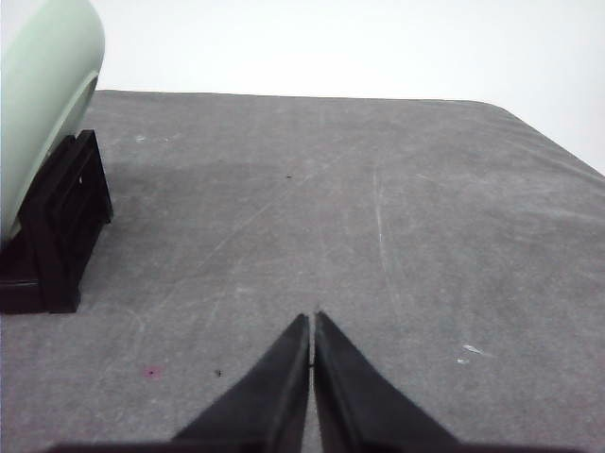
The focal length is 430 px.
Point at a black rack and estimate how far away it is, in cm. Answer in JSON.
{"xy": [66, 209], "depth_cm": 27.4}
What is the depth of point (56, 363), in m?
0.243
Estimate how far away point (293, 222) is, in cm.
38.3
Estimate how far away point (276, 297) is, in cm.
30.1
